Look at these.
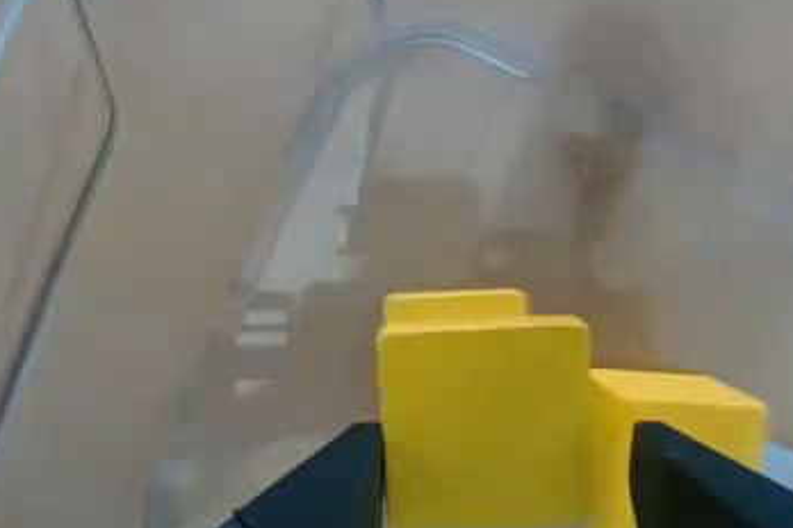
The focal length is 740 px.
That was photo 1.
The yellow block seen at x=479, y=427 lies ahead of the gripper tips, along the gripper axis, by 11 millimeters.
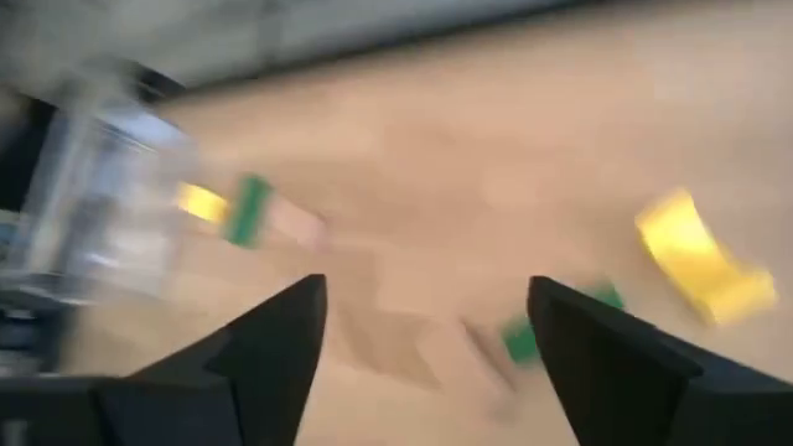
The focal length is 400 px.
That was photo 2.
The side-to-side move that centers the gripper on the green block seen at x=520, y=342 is 70 millimeters to the right.
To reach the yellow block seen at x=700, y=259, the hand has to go right.
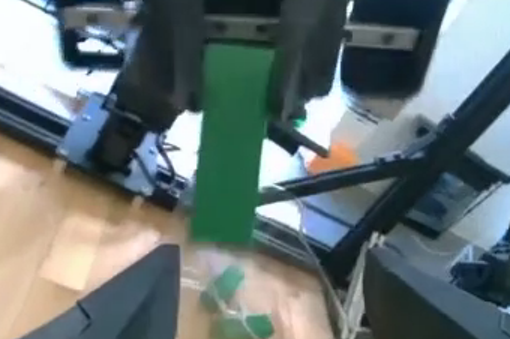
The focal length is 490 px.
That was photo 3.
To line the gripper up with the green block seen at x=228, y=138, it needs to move 9 millimeters to the left.
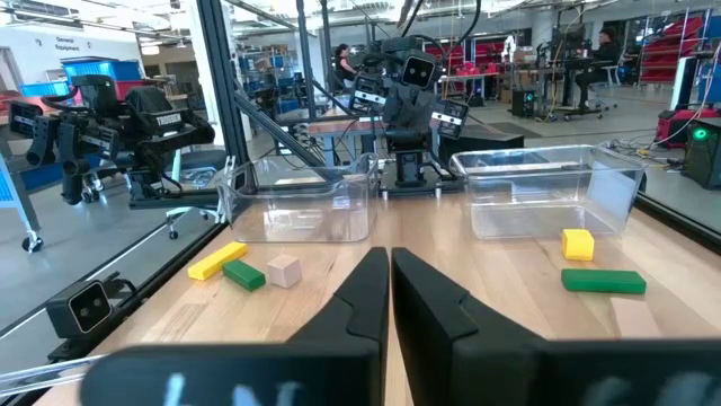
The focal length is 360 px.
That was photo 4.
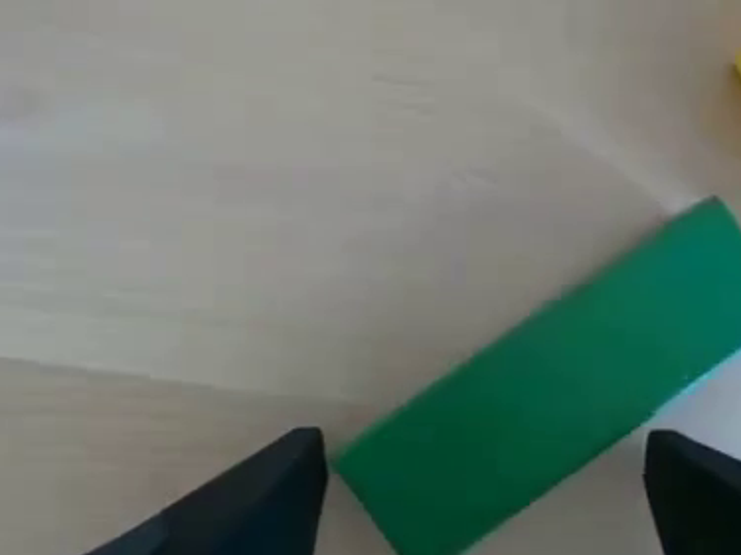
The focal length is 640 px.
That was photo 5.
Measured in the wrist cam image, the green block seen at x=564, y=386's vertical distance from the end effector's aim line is 14 millimeters up.
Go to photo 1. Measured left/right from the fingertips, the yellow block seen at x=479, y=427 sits 2 millimeters to the left.
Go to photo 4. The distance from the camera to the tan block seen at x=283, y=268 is 446 millimeters.
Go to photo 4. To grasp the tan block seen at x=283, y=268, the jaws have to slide left.
